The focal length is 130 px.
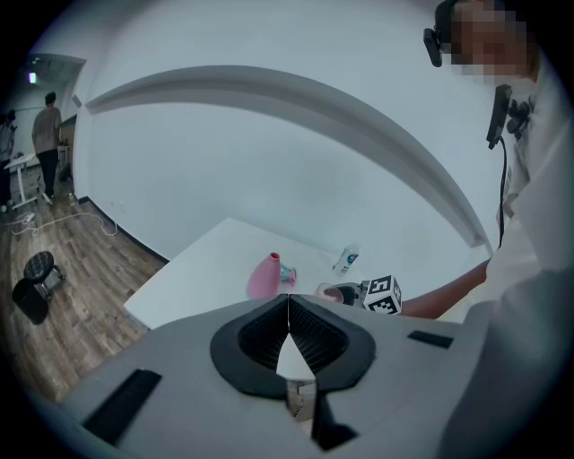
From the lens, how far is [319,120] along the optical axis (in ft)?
1.796

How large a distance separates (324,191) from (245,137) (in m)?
0.501

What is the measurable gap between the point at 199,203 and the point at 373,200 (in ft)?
3.403

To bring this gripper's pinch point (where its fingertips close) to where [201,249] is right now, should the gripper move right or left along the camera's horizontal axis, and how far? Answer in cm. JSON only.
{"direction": "left", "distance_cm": 32.0}

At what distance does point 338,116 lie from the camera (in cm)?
52.8

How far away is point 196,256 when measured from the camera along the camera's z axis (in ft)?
1.307

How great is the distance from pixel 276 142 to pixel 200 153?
455 millimetres

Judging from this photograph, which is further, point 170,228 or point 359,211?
point 170,228

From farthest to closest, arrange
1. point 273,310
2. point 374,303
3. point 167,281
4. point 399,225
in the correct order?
point 399,225 → point 167,281 → point 374,303 → point 273,310

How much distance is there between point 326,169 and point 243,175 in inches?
17.22

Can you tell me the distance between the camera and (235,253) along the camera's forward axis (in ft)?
1.620

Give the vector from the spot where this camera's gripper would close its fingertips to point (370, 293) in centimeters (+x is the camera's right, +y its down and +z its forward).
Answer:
(17.6, 8.9, 14.6)

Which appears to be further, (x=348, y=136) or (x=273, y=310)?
(x=348, y=136)

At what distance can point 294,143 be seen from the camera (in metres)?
0.601

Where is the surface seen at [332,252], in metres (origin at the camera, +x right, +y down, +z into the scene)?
(0.271, 0.139, 0.799)

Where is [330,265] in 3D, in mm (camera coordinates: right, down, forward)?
(215, 183, 656)

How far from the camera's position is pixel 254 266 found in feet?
1.542

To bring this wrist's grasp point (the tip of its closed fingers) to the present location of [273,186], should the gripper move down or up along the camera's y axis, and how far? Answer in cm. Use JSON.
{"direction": "up", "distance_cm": 28.4}

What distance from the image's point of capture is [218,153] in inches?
25.25

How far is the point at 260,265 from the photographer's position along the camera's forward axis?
327mm

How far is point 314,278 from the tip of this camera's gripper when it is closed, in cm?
45.2

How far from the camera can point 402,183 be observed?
612 millimetres

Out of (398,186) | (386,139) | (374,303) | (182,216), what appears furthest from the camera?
(182,216)

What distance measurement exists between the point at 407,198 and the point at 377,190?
8.88 inches

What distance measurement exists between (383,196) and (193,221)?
47.04 inches

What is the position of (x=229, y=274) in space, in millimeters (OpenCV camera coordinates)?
(-186, 142, 394)

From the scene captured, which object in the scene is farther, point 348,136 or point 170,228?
point 170,228
